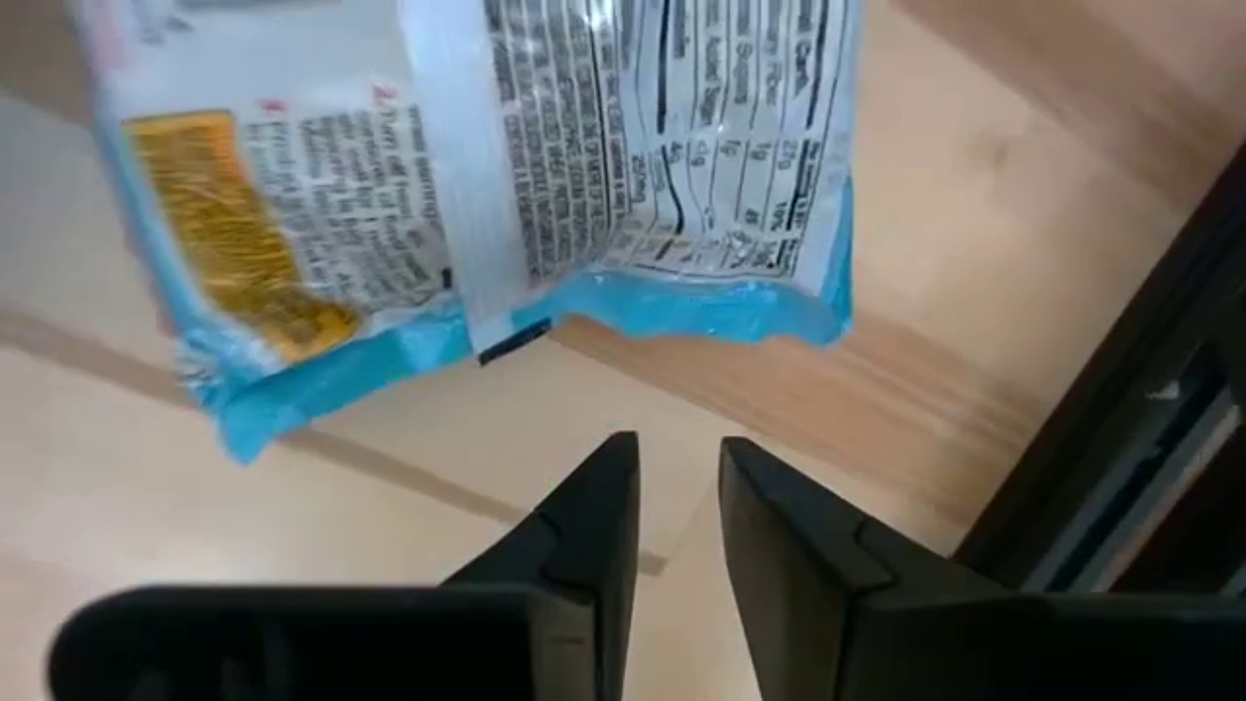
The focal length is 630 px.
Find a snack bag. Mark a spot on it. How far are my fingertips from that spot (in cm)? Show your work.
Where the fingertips would meet: at (685, 462), depth ≈ 10.9 cm
Snack bag: at (425, 174), depth ≈ 8.0 cm
Ahead = object depth − fingertip depth = 8.0 − 10.9 = -2.9 cm
Right of the fingertips ≈ -3.6 cm
Down from the fingertips ≈ -4.1 cm
Total distance = √(ahead² + right² + down²) = √((-2.9)² + (-3.6)² + (-4.1)²) = 6.2 cm
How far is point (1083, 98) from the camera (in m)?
0.134
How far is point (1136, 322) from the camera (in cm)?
14.9
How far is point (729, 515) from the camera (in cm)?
9.6
